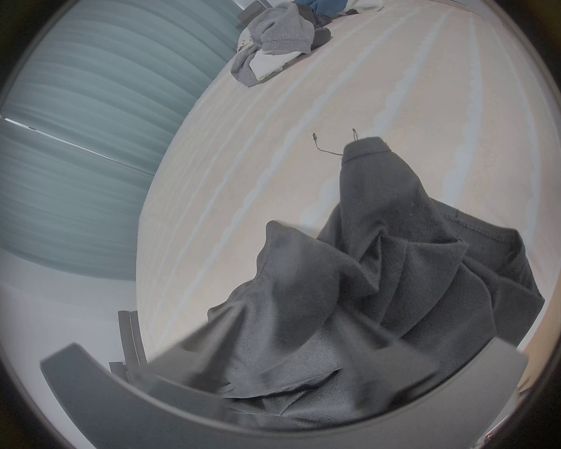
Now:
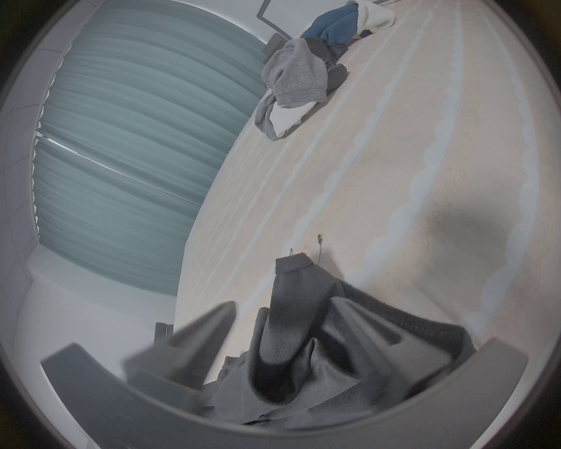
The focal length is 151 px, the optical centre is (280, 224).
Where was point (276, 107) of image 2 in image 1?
[259, 54]
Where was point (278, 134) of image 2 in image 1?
[258, 77]
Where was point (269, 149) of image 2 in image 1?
[245, 94]
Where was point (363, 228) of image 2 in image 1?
[352, 124]
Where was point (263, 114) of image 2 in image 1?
[241, 62]
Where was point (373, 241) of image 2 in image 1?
[363, 131]
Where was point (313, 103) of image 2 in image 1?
[298, 52]
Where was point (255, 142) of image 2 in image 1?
[226, 93]
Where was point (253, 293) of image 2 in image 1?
[237, 213]
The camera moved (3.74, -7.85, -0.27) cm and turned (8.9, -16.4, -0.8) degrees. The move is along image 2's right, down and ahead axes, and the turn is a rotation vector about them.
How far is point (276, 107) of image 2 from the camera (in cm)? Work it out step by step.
In image 1: (259, 54)
Lens distortion: too large to triangulate
Estimated depth: about 26.1 cm
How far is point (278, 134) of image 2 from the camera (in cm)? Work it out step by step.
In image 1: (258, 77)
Lens distortion: too large to triangulate
Estimated depth: about 27.9 cm
